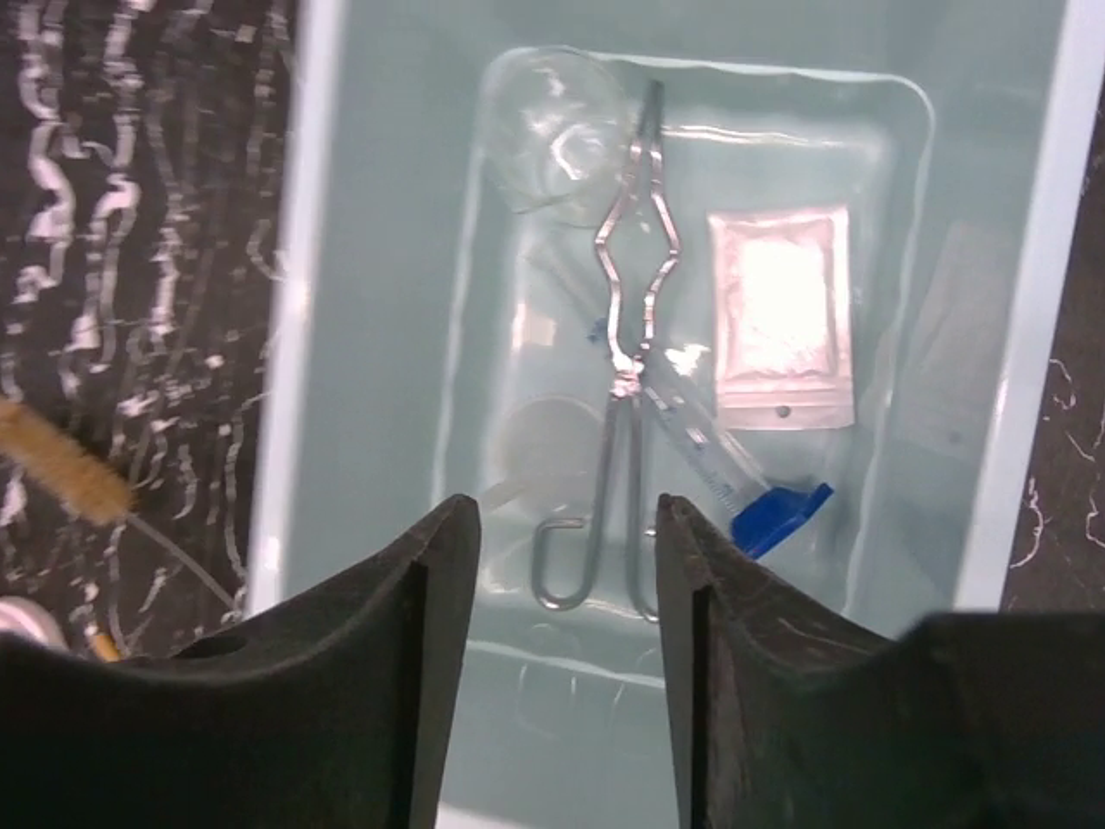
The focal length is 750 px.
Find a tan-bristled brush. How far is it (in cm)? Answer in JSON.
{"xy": [4, 423], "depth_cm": 38.8}
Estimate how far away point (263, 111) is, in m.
0.374
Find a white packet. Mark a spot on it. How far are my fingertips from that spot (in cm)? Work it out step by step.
Where the fingertips would meet: at (562, 511), depth ≈ 14.9 cm
White packet: at (781, 251), depth ≈ 32.8 cm
Forward = object depth - fingertip depth = 32.8 - 14.9 = 17.9 cm
Right of the fingertips ≈ 8.6 cm
Down from the fingertips ≈ -9.3 cm
Total distance = √(forward² + right² + down²) = √(17.9² + 8.6² + (-9.3)²) = 21.9 cm
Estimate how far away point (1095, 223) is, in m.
0.312
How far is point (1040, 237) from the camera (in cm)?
18.9
